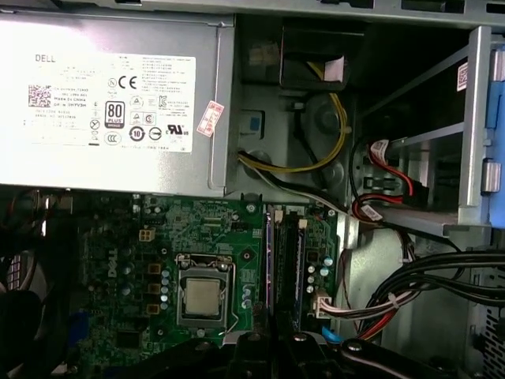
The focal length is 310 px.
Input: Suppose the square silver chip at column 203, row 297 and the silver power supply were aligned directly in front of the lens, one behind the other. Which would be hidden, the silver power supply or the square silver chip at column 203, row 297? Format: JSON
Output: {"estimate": "the square silver chip"}
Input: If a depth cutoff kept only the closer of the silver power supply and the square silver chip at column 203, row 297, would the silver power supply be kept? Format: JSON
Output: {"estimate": "yes"}
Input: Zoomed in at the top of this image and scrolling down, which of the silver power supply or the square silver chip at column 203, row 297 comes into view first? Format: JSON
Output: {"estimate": "the silver power supply"}
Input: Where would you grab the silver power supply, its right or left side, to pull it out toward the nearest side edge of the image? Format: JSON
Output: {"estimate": "left"}
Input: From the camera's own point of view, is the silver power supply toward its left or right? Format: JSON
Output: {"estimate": "left"}
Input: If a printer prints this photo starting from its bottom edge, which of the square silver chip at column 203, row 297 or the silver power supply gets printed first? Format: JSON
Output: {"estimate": "the square silver chip"}
